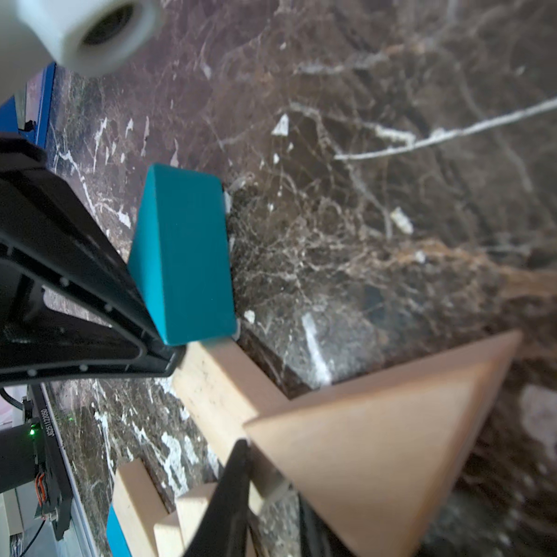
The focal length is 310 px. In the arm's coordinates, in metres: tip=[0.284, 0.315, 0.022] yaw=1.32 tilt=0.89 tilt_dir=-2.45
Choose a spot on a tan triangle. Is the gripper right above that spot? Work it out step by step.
Tan triangle: at (361, 465)
Going straight down, the gripper lands at: (297, 445)
Gap right in the image ≈ 0.040 m
Gap up in the image ≈ 0.021 m, ignoring height (the point only appears below the landing spot because of the viewpoint)
Image right, in the arm's axes = (cos(yaw), sin(yaw)) = (cos(1.32), sin(1.32)) = (0.248, 0.969)
Image up, in the arm's axes = (-sin(yaw), cos(yaw)) = (-0.969, 0.248)
Move = gap right * image right + gap up * image up = 0.040 * (0.248, 0.969) + 0.021 * (-0.969, 0.248) = (-0.010, 0.044) m
New position = tip + move = (0.284, 0.315) + (-0.010, 0.044) = (0.274, 0.359) m
Distance to move = sqrt((-0.010)^2 + 0.044^2) = 0.045 m
Lined up (within 0.02 m)? 0.045 >= 0.02, so no
